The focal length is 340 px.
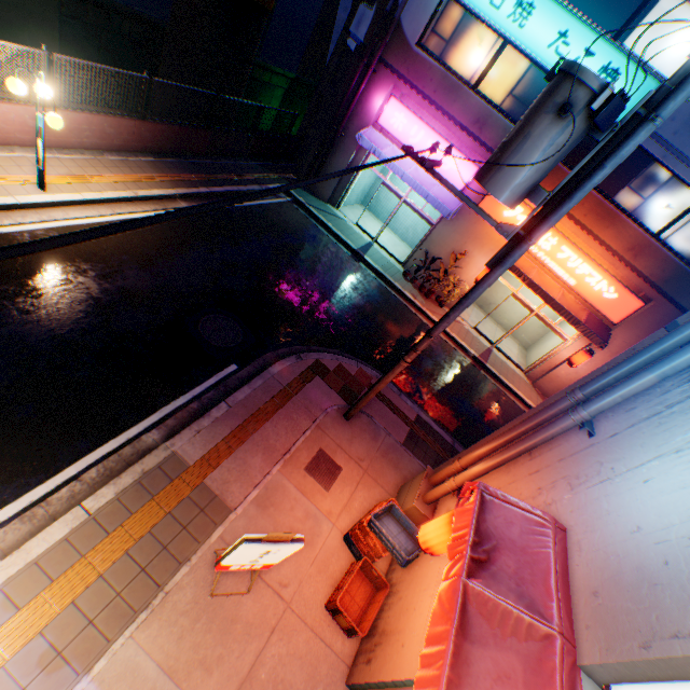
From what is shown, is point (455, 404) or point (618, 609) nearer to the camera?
point (618, 609)

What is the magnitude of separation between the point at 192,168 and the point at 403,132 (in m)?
8.34

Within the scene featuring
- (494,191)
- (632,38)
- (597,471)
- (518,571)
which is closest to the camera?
(518,571)

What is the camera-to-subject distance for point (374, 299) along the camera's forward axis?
534 inches

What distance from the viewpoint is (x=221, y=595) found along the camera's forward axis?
16.4 ft

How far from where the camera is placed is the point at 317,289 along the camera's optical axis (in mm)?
11867

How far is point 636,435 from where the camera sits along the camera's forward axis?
4.13 m

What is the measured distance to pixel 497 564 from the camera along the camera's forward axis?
11.6 feet

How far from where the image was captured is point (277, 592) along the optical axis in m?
5.39

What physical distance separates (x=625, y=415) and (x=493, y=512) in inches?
89.0

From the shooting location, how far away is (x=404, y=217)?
60.7ft

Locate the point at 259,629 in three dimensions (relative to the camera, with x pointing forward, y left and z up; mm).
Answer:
(4980, 1237, -4101)

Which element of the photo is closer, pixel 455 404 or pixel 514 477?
pixel 514 477

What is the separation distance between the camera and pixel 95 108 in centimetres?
912

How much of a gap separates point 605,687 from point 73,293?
31.3 ft

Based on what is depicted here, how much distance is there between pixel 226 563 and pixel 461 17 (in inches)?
683

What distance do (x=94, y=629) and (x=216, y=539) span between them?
1644mm

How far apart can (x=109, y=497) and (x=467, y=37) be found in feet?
56.0

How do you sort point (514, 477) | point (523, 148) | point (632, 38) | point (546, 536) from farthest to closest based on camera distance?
point (632, 38) > point (514, 477) > point (523, 148) > point (546, 536)

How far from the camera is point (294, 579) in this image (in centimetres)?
563

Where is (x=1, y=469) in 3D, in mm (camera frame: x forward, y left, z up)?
(4785, 4763, -1727)

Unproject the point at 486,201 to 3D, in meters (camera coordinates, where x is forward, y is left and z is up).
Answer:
(13.69, -5.62, 5.71)

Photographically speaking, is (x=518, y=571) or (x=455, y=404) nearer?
(x=518, y=571)
